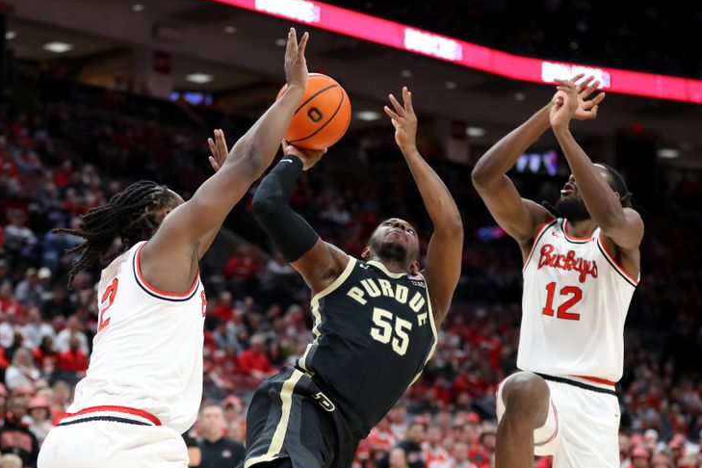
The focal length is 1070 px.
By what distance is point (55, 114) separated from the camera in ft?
68.2

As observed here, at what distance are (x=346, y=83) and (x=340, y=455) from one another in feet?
77.4

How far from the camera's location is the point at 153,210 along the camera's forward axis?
453 centimetres

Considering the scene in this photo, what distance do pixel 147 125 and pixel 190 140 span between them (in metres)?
0.96

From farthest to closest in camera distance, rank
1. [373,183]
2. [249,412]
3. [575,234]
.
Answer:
[373,183] > [575,234] > [249,412]

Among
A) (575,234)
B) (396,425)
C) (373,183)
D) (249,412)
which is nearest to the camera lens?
(249,412)

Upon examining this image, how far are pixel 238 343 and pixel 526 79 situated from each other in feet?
41.2

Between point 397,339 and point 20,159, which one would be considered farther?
point 20,159

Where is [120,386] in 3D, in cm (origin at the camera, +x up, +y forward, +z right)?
(-58, 408, -88)

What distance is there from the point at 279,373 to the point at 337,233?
16352 millimetres

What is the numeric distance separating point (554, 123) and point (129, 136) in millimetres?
16999

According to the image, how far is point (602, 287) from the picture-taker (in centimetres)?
561

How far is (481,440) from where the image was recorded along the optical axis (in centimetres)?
1334

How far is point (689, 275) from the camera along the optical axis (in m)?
27.7

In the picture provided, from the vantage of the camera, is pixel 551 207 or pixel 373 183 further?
pixel 373 183

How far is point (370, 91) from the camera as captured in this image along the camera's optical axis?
92.7 feet

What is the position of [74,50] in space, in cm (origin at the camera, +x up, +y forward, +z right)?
(457, 2672, -689)

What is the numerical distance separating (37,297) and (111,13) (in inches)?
488

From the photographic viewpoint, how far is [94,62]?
27.2m

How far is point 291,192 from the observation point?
4.75 metres

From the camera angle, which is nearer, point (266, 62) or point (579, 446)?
point (579, 446)

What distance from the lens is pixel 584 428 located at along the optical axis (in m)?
5.47

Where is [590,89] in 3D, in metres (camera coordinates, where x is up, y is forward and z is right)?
(0.73, 5.40, 1.21)
